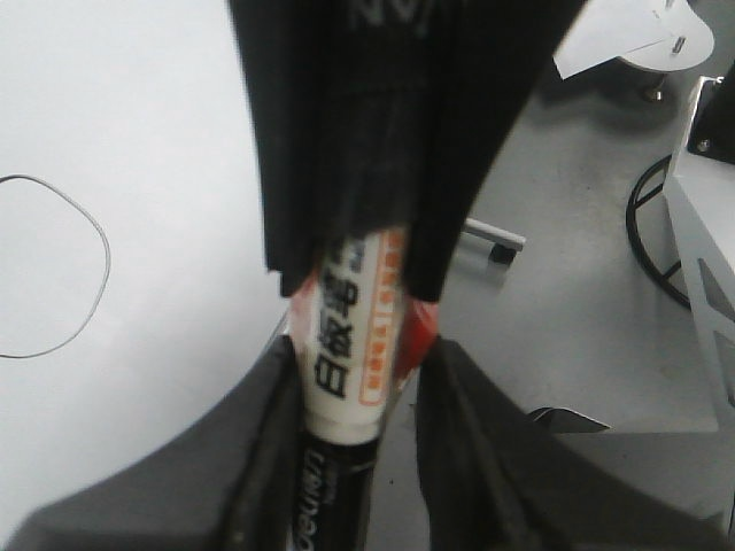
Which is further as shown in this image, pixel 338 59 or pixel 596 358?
pixel 596 358

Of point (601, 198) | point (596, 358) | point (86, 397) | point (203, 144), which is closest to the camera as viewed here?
point (86, 397)

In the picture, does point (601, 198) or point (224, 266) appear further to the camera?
point (601, 198)

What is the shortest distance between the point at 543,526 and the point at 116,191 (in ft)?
1.156

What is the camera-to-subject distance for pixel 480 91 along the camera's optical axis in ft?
0.219

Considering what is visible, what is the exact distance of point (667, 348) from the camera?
3.742 feet

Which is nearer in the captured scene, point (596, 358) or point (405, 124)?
point (405, 124)

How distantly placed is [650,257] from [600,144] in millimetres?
373

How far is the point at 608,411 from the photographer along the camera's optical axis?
42.71 inches

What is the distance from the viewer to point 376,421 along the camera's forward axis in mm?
92

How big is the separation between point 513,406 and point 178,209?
33.7cm

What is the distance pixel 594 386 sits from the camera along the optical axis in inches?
43.59

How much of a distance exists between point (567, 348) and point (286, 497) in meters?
1.141

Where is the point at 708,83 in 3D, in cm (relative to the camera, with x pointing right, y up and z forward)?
(27.8, 13.7, 46.5)

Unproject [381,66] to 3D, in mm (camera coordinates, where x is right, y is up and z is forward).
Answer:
(2, 22, 67)

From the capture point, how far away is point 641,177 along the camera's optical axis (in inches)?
54.62

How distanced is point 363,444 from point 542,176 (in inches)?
55.97

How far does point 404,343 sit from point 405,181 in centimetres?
3.1

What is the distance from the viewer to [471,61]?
0.216ft

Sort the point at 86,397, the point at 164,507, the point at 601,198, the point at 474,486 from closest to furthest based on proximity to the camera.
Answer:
the point at 164,507, the point at 474,486, the point at 86,397, the point at 601,198

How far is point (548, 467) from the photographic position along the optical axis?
0.248 feet

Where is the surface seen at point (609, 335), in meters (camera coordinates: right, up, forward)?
(0.492, -0.175, 1.159)

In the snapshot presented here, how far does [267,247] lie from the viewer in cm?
8.2
